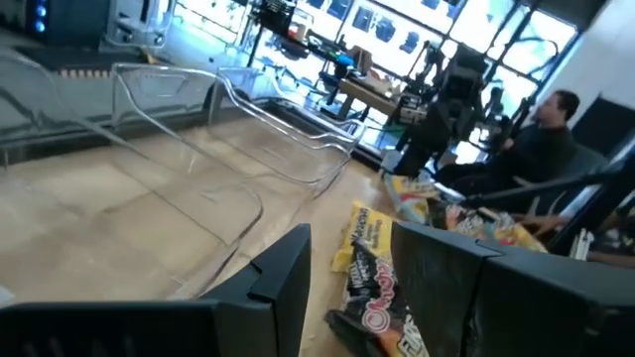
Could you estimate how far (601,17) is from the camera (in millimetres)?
3507

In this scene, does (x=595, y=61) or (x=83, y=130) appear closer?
(x=83, y=130)

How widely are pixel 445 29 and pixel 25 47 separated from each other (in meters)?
4.042

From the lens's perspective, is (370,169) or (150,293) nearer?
(150,293)

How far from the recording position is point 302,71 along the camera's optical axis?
14.211 ft

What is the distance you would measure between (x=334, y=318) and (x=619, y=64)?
4744 millimetres

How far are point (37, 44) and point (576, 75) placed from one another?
5.275 m

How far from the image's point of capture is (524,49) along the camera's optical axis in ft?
12.700

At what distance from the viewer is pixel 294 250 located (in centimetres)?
8.1

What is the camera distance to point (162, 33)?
3.863m

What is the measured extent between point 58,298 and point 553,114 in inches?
102.50

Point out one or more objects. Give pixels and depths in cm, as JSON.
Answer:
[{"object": "person", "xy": [541, 139], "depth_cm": 210.8}]

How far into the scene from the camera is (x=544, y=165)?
2.051 meters

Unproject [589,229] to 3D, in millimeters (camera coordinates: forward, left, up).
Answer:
(679, -576, -102)

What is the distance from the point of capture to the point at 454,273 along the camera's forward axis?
0.067 m

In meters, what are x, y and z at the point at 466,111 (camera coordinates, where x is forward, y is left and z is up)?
(0.537, -0.246, 0.118)

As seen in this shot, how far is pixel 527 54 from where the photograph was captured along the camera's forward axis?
3870 millimetres
